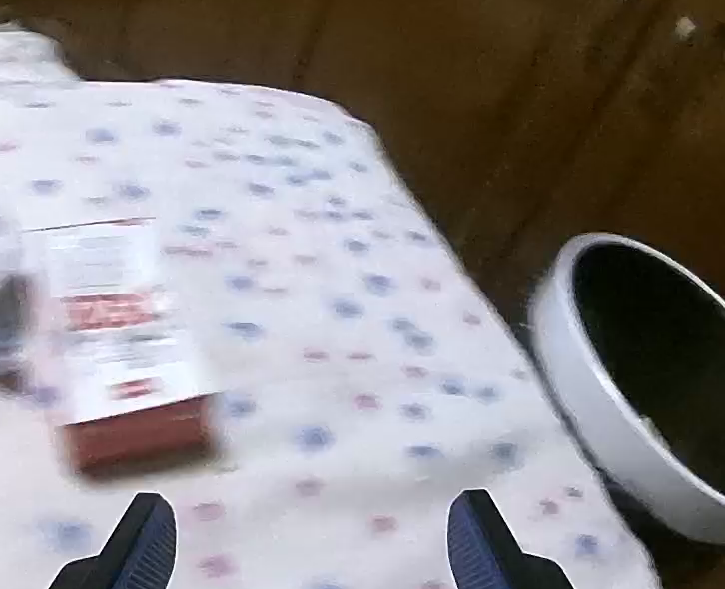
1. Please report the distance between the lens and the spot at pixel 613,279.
0.386 m.
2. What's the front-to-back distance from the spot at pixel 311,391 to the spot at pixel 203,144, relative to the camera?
0.093 m.
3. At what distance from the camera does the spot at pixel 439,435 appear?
0.238 m.
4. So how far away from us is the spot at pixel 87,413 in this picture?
0.161 m.
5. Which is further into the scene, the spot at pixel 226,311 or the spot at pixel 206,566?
The spot at pixel 226,311.
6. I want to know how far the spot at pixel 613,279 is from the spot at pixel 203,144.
0.269 m.
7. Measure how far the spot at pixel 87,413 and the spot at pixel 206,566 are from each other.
0.059 m.
